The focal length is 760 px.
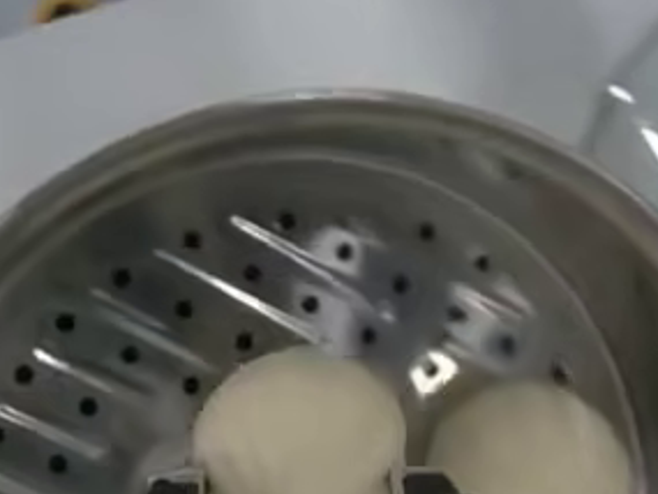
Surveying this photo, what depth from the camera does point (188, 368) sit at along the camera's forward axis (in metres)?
0.261

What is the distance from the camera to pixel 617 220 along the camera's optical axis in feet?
0.753

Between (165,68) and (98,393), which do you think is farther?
(165,68)

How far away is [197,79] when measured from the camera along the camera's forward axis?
1.374 ft

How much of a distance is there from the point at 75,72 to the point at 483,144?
0.859ft

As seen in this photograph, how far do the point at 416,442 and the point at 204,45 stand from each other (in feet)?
0.822

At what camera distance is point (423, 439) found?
0.282 m

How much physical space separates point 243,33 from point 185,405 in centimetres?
23.9

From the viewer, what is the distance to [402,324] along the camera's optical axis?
0.284 metres

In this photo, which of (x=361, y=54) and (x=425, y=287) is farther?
(x=361, y=54)

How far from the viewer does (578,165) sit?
0.221 m

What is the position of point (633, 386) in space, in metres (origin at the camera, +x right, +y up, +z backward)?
(0.114, -0.053, -0.293)

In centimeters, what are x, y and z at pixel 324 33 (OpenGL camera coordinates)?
(-0.4, 11.8, -43.8)

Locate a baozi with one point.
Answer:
(298,430)

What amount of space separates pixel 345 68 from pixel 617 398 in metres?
0.236

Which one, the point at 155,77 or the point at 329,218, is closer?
the point at 329,218

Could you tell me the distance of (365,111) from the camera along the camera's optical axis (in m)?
0.212

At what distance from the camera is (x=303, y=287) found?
0.274m
